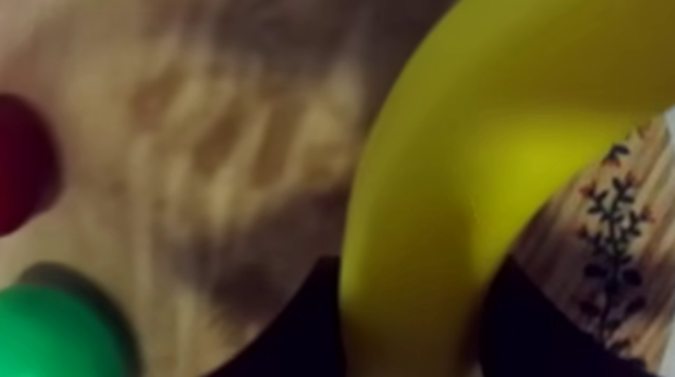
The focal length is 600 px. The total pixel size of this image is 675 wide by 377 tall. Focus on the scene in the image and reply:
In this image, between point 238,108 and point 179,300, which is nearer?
point 238,108

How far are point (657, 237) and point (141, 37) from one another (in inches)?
7.48

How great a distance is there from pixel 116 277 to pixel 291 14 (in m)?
0.129

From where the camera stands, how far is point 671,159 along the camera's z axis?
17.2cm

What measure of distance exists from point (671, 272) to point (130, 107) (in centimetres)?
20.0

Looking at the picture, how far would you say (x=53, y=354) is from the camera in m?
0.192

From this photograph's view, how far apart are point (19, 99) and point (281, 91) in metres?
0.108

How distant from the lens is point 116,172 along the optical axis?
0.217 meters

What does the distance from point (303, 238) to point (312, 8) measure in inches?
3.13

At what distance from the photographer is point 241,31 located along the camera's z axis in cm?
19.0

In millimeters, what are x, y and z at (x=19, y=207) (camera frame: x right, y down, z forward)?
(-115, 8, 194)

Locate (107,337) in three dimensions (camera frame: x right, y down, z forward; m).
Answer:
(-0.090, 0.058, 0.216)

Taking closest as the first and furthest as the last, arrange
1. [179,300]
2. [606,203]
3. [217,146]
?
1. [606,203]
2. [217,146]
3. [179,300]

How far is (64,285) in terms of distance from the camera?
241mm

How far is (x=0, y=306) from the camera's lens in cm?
19.6

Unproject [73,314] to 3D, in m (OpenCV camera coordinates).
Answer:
(-0.101, 0.048, 0.208)

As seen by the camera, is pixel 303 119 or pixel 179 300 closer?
pixel 303 119

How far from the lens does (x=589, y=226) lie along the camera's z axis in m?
0.186

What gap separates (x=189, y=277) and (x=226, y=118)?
0.066 m

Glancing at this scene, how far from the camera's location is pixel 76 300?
0.216 m

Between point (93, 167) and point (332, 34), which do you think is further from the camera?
point (93, 167)

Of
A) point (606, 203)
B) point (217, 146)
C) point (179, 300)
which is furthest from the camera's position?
point (179, 300)

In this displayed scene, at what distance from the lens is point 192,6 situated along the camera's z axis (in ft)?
0.620
